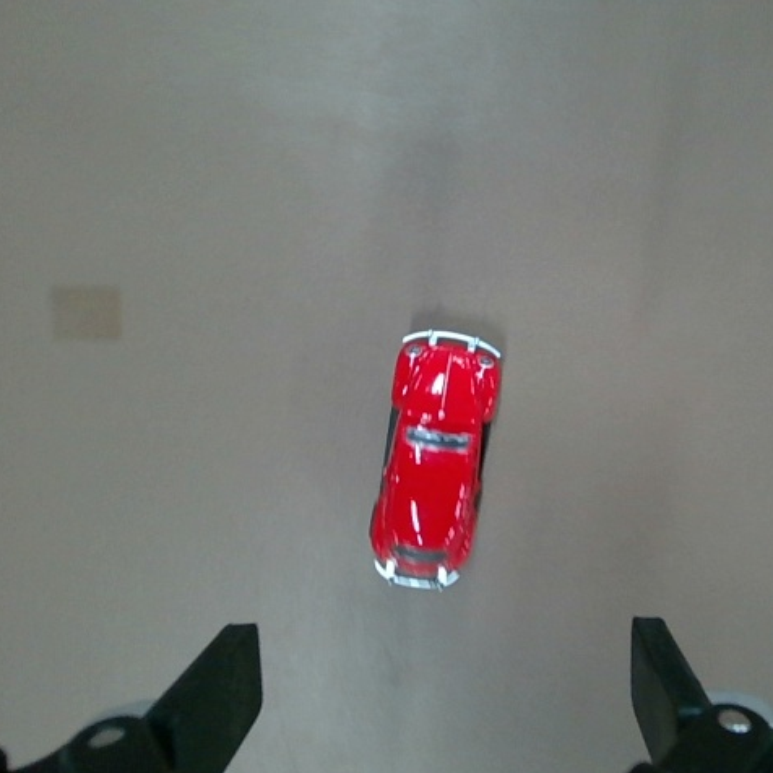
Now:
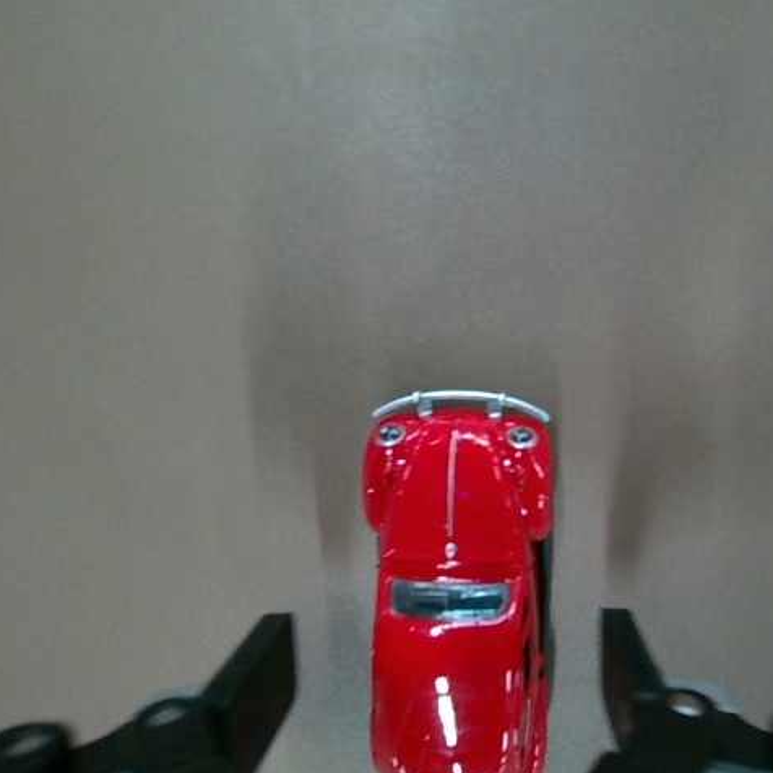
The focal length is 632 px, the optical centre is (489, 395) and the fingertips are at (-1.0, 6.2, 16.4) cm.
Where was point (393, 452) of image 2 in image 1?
[414, 362]
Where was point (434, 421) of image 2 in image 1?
[437, 348]
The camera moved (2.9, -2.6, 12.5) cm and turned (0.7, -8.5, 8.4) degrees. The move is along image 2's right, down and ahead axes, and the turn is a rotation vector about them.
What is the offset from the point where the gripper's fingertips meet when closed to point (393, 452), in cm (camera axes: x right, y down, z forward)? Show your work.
Match in image 1: (414, 362)
Lens distortion: small
Without the rotation = (414, 362) rotated by (-0.7, 8.5, -8.4) degrees = (504, 374)
Disparity in x = 504 - 393 = 111 px
Pixels from centre = 504 - 489 = 15 px
Depth = (focal length * move right - pixels from centre * move ahead) / disparity = (632 * 2.9 - 15 * 12.5) / 111 = (1832.8 - 187.5) / 111 = 1645.3 / 111 = 14.8 cm
Right of the camera = (x - centre x) * depth / focal length = (393 - 489) * 14.8 / 632 = -2.2 cm
Down from the camera = (y - centre y) * depth / focal length = (452 - 395) * 14.8 / 632 = 1.3 cm
Offset = (right, down, depth) - fingertips = (-2.2, 1.3, 14.8) - (-1.0, 6.2, 16.4) = (-1.2, -4.9, -1.6) cm
Between the fingers? no
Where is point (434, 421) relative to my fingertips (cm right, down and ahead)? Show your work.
Match in image 1: (437, 348)
Lens distortion: small
Without the rotation = (437, 348) rotated by (-0.7, 8.5, -8.4) degrees = (525, 357)
Disparity in x = 525 - 434 = 91 px
Pixels from centre = 525 - 489 = 36 px
Depth = (focal length * move right - pixels from centre * move ahead) / disparity = (632 * 2.9 - 36 * 12.5) / 91 = (1832.8 - 450) / 91 = 1382.8 / 91 = 15.2 cm
Right of the camera = (x - centre x) * depth / focal length = (434 - 489) * 15.2 / 632 = -1.3 cm
Down from the camera = (y - centre y) * depth / focal length = (421 - 395) * 15.2 / 632 = 0.6 cm
Offset = (right, down, depth) - fingertips = (-1.3, 0.6, 15.2) - (-1.0, 6.2, 16.4) = (-0.3, -5.6, -1.2) cm
Between the fingers? no
